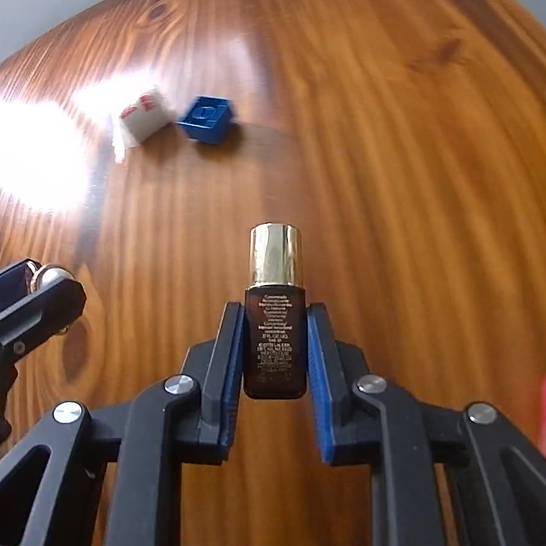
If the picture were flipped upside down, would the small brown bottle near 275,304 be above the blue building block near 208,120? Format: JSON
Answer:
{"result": "yes"}
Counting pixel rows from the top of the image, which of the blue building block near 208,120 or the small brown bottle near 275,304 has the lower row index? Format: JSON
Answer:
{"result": "the blue building block"}
